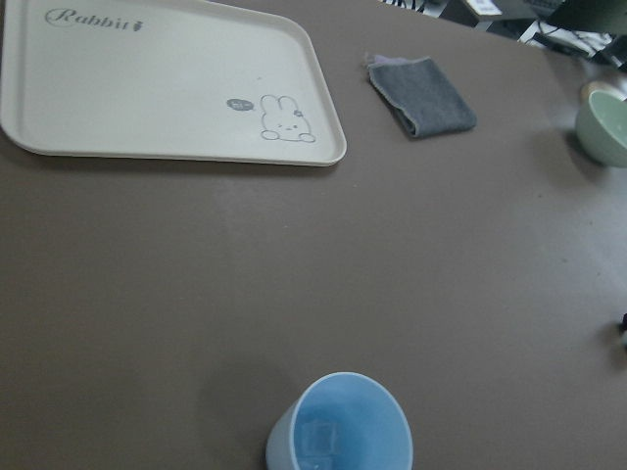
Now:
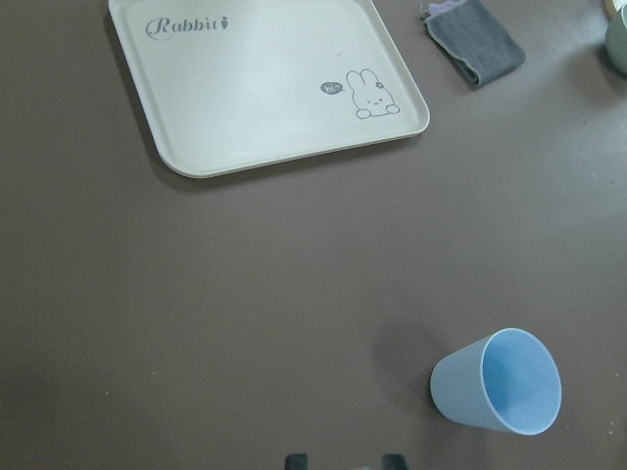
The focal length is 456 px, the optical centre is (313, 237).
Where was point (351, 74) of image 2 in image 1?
[267, 98]
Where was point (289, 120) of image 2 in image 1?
[176, 123]
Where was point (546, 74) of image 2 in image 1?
[501, 143]
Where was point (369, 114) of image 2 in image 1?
[277, 136]
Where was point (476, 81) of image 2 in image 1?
[413, 131]
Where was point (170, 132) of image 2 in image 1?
[26, 106]
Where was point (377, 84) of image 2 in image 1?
[295, 112]
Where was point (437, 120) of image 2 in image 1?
[359, 159]
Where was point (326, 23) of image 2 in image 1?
[256, 49]
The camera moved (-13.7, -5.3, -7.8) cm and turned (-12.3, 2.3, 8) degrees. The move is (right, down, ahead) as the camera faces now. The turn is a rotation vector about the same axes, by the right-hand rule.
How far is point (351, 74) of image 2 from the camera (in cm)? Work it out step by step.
Same point in image 1: (267, 98)
Lens distortion: small
Without the rotation = (267, 98) rotated by (12.3, -2.3, -8) degrees = (215, -9)
Shift in x = 215 - 351 = -136 px
Pixels from centre = 215 - 313 = -98 px
Depth = (focal length * move right - pixels from centre * move ahead) / shift = (456 * (-13.7) - (-98) * (-7.8)) / (-136) = (-6247.2 - 764.4) / (-136) = -7011.6 / (-136) = 51.6 cm
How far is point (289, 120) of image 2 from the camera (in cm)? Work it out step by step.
Same point in image 1: (176, 123)
Lens distortion: small
Without the rotation = (176, 123) rotated by (12.3, -2.3, -8) degrees = (121, 33)
Shift in x = 121 - 289 = -168 px
Pixels from centre = 121 - 313 = -192 px
Depth = (focal length * move right - pixels from centre * move ahead) / shift = (456 * (-13.7) - (-192) * (-7.8)) / (-168) = (-6247.2 - 1497.6) / (-168) = -7744.8 / (-168) = 46.1 cm
